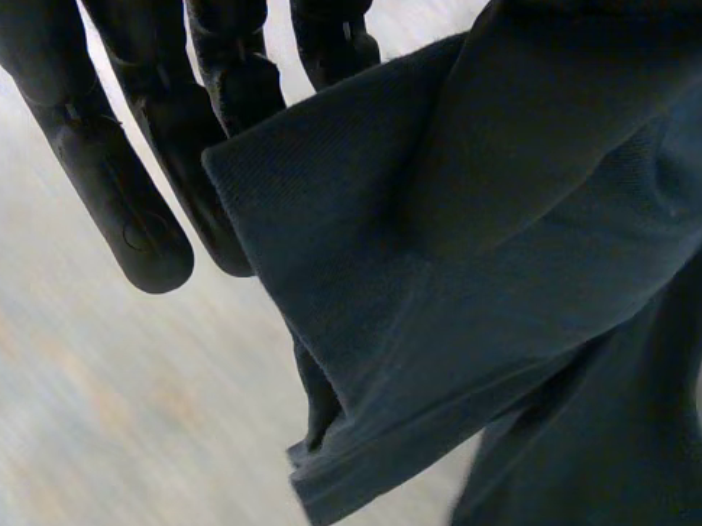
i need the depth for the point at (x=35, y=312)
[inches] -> about 21.7 inches
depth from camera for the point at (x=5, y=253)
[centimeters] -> about 56.7 centimeters
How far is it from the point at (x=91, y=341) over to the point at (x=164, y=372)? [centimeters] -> about 8.0 centimeters
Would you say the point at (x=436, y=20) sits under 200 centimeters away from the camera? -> yes
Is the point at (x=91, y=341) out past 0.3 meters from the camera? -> yes
